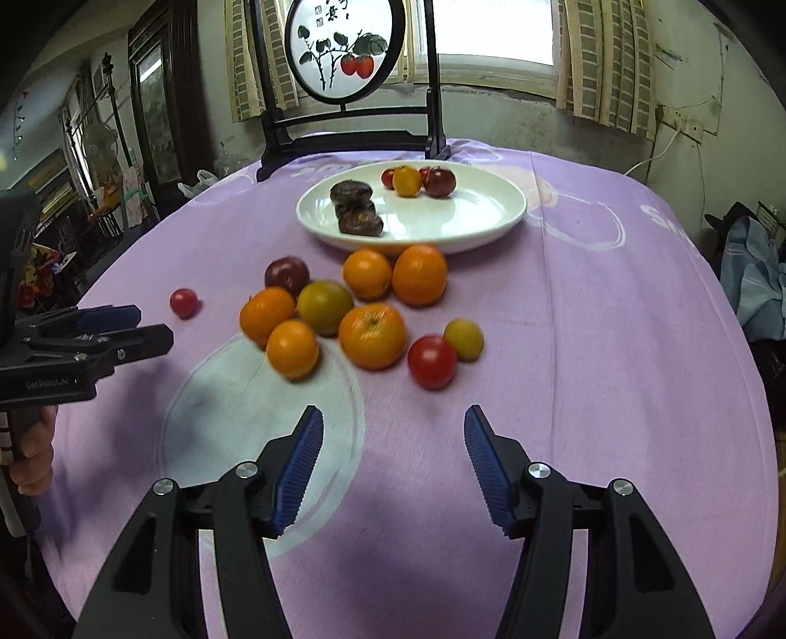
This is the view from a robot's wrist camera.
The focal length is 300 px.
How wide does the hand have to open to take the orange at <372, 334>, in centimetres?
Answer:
about 4.2 centimetres
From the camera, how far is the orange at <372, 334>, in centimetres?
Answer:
about 17.9 centimetres
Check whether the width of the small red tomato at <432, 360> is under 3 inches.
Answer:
yes
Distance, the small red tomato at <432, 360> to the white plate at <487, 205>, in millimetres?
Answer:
about 243 millimetres
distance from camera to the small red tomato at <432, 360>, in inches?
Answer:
about 6.7 inches
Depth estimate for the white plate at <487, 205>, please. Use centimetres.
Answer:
about 32.3 centimetres
